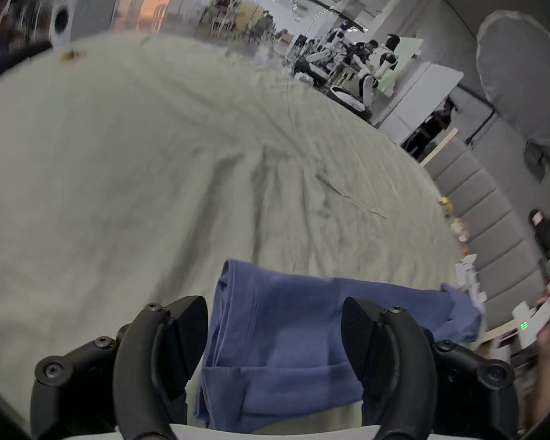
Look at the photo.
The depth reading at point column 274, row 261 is 0.183 m.
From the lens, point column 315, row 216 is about 0.249 m away.
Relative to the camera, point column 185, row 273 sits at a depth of 0.141 m.
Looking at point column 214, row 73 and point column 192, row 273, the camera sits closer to point column 192, row 273.
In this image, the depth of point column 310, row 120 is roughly 0.452 m.
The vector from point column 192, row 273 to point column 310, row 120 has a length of 0.449 m.
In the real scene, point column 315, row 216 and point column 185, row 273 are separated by 0.168 m, point to point.
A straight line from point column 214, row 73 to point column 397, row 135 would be 3.094 m long.
